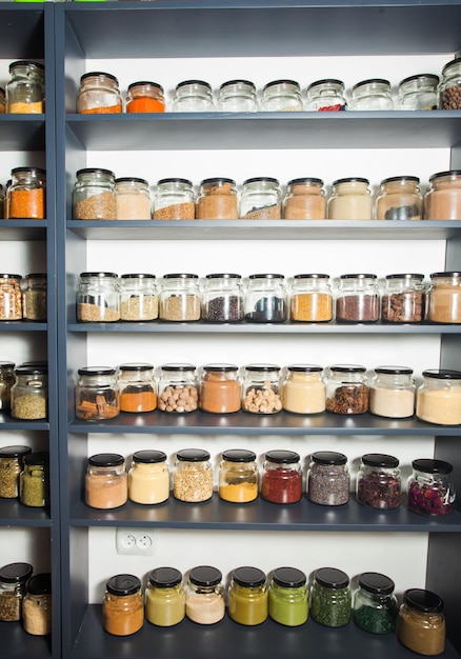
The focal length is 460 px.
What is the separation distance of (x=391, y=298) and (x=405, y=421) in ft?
1.29

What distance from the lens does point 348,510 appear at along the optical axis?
4.93 feet

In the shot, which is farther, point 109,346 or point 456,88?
point 109,346

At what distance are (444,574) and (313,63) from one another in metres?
1.84

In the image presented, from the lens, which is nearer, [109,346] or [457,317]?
[457,317]

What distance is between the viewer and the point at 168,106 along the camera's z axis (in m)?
1.65

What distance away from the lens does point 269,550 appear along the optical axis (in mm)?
1707

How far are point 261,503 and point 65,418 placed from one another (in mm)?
698

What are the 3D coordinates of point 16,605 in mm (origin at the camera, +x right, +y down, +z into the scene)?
(-729, 941, 1563)

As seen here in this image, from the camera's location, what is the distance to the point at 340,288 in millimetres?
1511

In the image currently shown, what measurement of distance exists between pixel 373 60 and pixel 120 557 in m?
2.03

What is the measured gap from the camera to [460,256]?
1511 millimetres

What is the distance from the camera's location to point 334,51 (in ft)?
5.22

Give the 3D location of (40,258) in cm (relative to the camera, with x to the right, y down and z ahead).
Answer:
(-68, -26, 165)

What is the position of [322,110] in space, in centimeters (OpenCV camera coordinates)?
(30, -70, 147)

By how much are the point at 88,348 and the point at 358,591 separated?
1.27m

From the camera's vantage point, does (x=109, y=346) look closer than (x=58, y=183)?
No

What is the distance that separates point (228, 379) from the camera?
4.97ft

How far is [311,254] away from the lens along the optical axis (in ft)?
5.39

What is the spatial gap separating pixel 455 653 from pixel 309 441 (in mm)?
778

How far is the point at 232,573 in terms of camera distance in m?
1.70
